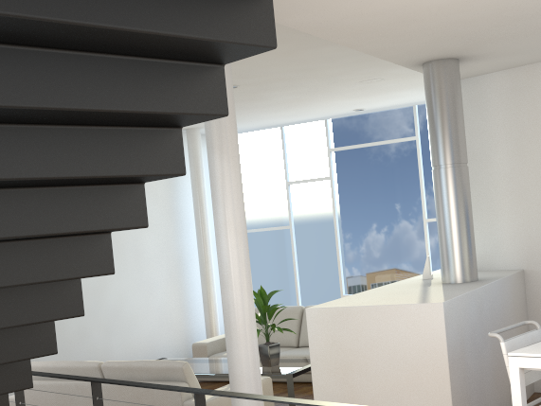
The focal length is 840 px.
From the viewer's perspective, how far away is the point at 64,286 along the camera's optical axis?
133 inches

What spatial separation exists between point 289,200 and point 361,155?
98 cm

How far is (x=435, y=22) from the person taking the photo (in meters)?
4.12

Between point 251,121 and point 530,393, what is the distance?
4.29 meters

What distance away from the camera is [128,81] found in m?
2.49

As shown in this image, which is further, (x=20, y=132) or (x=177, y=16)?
(x=20, y=132)

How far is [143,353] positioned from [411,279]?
341 centimetres

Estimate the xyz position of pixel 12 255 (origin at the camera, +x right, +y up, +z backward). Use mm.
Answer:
(-914, -185, -2972)

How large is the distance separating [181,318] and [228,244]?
5.09 meters

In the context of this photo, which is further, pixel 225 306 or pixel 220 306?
pixel 220 306

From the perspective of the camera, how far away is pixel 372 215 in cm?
898

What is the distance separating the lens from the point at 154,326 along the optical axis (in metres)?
8.34

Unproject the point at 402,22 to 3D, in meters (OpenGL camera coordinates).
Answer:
(0.63, 0.86, -4.05)

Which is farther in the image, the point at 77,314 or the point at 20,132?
the point at 77,314

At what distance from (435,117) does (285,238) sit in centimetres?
454

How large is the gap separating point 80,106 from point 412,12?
6.61 ft

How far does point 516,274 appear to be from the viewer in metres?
5.49

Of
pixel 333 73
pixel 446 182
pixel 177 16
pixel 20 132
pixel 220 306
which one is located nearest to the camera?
pixel 177 16

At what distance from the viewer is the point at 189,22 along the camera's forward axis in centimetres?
235

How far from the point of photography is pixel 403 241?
882 centimetres

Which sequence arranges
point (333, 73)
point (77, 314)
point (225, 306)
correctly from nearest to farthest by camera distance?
point (77, 314) < point (225, 306) < point (333, 73)

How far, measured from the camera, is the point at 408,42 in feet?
14.8

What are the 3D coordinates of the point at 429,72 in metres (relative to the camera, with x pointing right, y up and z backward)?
(0.96, 0.79, -5.14)
